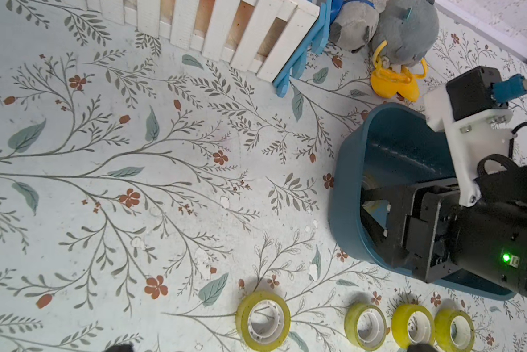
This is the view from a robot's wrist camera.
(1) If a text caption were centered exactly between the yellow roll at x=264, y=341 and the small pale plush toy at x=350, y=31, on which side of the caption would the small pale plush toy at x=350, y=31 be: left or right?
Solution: right
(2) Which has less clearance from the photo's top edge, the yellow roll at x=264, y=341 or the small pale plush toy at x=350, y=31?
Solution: the small pale plush toy
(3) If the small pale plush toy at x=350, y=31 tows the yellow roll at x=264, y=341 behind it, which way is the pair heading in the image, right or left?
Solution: right
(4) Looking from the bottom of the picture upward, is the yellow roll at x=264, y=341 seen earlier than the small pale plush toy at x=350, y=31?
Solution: yes
